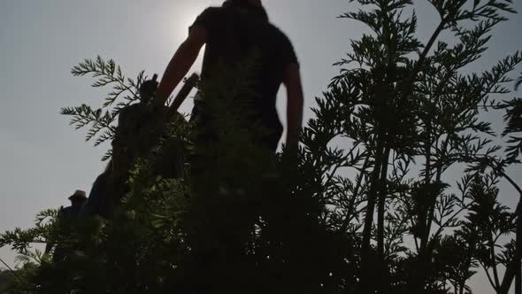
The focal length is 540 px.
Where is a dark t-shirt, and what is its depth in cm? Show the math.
Pixel: (241, 48)
Endpoints: (218, 7), (281, 131)
Span in the image = √((281 − 218)² + (131 − 7)²) = 139 px
Real span ≈ 62.0 cm
Distance = focal length × real span / span in the image = 540 × 62.0 / 139 = 240.9 cm
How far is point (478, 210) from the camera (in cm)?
209.1
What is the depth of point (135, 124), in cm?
175.4
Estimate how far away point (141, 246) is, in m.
1.493
